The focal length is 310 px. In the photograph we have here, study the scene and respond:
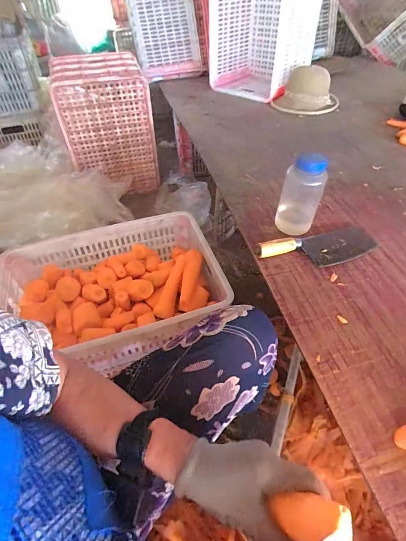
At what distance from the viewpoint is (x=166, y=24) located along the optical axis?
1.486 meters

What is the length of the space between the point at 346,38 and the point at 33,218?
1.753m

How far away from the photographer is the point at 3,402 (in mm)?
265

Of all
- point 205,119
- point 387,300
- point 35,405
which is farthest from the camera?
point 205,119

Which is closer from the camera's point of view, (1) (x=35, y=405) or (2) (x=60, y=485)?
(2) (x=60, y=485)

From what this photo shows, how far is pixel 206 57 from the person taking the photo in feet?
4.986

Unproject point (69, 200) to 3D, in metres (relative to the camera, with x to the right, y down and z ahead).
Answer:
(-0.480, -0.252, 1.116)

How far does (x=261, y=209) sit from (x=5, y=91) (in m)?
1.258

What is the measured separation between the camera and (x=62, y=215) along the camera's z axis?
1.110m

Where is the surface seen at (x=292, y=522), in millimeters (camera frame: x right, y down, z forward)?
(81, 229, 281)

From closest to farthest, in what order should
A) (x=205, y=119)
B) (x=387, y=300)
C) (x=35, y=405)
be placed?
(x=35, y=405) < (x=387, y=300) < (x=205, y=119)

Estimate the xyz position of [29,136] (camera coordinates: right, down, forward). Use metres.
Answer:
(-0.793, -0.611, 1.413)

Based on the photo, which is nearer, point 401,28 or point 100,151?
point 100,151

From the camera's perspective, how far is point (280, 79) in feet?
4.153

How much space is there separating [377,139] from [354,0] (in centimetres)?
112.6

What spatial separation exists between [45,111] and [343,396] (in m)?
1.492

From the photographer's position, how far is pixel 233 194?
802mm

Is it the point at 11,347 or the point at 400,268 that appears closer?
the point at 11,347

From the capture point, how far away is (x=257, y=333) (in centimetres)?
43.8

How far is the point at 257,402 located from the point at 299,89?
117.6 cm

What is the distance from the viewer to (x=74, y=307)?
2.498 feet

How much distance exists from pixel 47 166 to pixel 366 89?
52.82 inches

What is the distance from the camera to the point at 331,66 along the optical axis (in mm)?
1485
